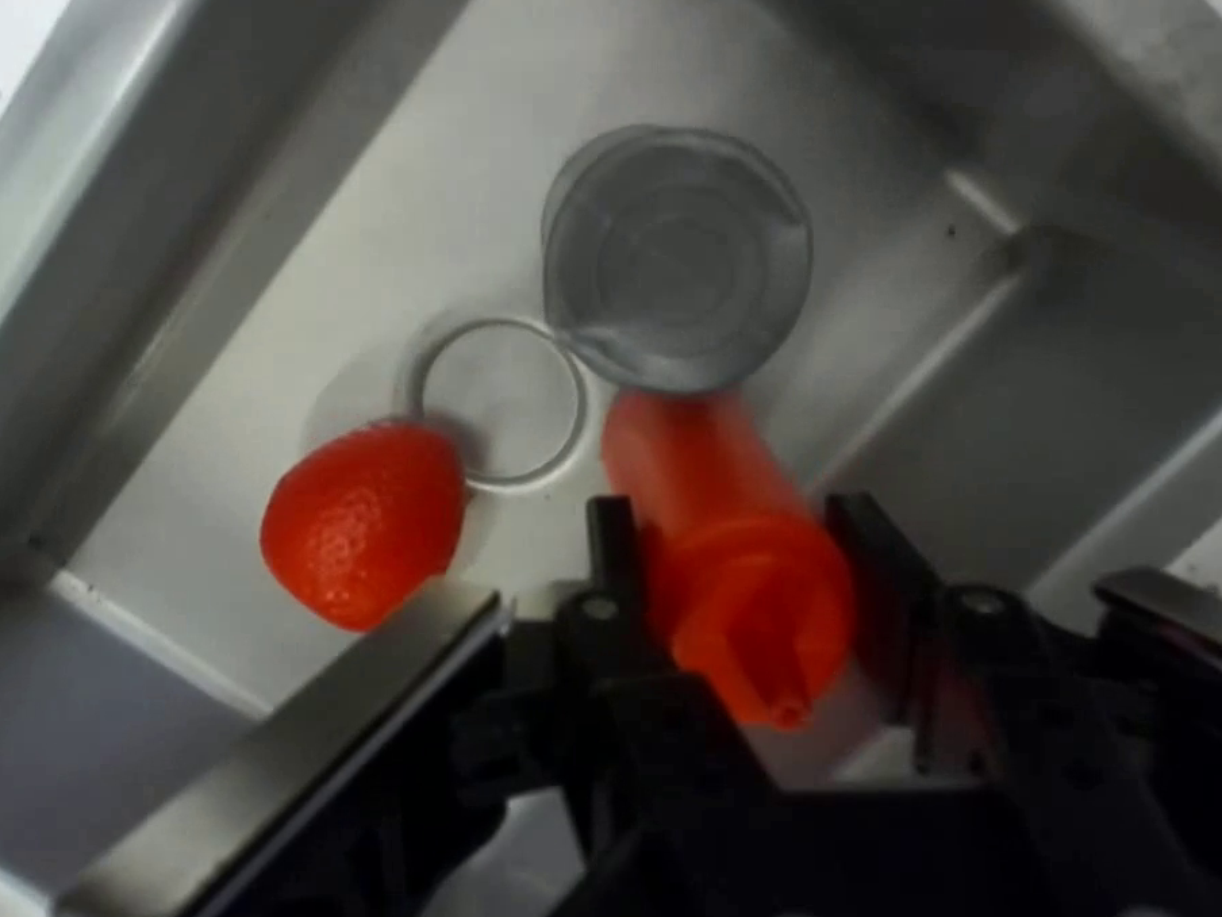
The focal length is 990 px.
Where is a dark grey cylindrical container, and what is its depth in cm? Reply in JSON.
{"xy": [677, 267], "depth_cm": 15.0}
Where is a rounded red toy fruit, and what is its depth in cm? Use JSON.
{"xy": [368, 525], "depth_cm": 20.4}
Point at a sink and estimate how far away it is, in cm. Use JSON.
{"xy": [429, 207], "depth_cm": 21.3}
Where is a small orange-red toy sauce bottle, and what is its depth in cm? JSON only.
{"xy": [730, 544], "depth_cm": 14.4}
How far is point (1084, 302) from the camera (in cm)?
18.6
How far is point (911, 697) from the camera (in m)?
0.139
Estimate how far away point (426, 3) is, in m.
0.199
